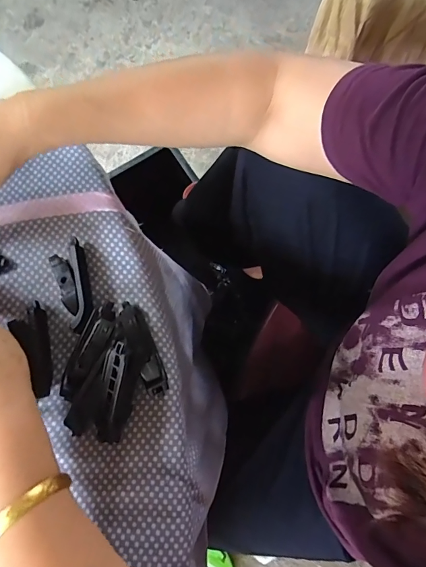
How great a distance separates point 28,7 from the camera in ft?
4.700

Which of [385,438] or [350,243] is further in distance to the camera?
[350,243]

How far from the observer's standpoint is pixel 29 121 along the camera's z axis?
0.890 ft

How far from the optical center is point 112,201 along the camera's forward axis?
13.05 inches

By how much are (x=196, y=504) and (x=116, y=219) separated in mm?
233

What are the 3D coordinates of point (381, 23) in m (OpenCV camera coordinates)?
(0.255, -0.395, 0.589)

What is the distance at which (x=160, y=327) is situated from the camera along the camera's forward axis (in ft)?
1.009

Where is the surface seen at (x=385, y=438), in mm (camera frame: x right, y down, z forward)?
(131, 118, 294)

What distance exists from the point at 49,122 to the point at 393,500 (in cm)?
35.5

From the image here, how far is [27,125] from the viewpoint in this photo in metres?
0.272

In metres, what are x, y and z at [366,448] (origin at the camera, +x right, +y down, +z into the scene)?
(0.122, 0.131, 0.307)

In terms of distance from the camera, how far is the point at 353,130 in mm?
270

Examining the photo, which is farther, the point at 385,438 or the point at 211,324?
the point at 211,324

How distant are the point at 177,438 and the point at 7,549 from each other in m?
0.120

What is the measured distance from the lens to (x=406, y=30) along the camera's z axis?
2.028ft

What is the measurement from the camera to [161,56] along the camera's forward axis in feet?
4.469

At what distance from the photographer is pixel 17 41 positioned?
1372mm

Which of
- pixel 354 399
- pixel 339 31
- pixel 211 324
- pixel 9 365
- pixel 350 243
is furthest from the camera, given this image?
pixel 211 324

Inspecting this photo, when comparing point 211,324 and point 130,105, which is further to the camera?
point 211,324

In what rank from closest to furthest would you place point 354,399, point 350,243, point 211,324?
point 354,399, point 350,243, point 211,324

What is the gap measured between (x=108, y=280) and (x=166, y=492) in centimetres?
16.5

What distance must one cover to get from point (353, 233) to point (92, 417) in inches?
11.99

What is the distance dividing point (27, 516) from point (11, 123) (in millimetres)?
246
